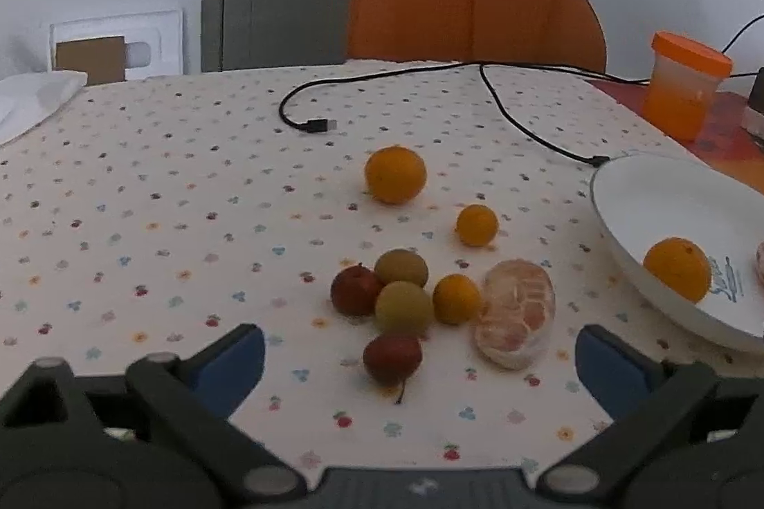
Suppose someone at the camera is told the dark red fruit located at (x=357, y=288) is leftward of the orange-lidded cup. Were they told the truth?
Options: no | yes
yes
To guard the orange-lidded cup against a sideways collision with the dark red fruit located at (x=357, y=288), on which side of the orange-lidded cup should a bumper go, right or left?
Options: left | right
left
